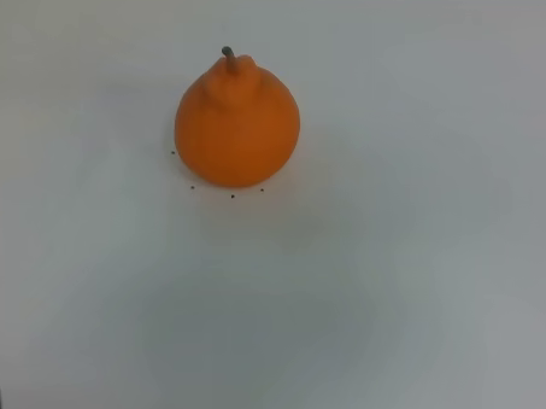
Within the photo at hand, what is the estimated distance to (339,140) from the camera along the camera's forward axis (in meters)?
0.524

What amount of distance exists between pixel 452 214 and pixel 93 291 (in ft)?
0.760

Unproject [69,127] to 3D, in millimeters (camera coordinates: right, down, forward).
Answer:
(-150, -56, 533)

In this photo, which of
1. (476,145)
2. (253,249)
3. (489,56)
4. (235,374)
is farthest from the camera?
(489,56)

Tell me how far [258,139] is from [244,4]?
23.7 cm

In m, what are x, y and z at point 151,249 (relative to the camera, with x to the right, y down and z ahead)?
(-0.076, 0.028, 0.453)

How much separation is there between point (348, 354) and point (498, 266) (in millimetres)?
113

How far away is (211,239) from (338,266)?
82 mm

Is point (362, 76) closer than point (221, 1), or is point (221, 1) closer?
point (362, 76)

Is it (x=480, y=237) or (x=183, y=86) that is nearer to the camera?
(x=480, y=237)

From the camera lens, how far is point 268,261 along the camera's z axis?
446 mm

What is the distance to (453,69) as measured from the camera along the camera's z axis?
581 mm

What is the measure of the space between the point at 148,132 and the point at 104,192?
0.066 metres

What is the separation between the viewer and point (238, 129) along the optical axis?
1.477ft

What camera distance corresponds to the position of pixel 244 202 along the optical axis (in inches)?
18.94

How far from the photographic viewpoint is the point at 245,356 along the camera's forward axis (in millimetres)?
398

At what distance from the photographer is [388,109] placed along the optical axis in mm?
548

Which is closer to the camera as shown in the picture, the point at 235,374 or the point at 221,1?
the point at 235,374

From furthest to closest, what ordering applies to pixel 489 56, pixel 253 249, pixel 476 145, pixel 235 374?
pixel 489 56
pixel 476 145
pixel 253 249
pixel 235 374

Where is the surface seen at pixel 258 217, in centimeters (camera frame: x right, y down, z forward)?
(-0.9, 0.9, 47.2)

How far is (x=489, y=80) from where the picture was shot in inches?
22.48

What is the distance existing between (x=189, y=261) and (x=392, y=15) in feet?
1.021

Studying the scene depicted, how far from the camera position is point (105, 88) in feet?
1.853
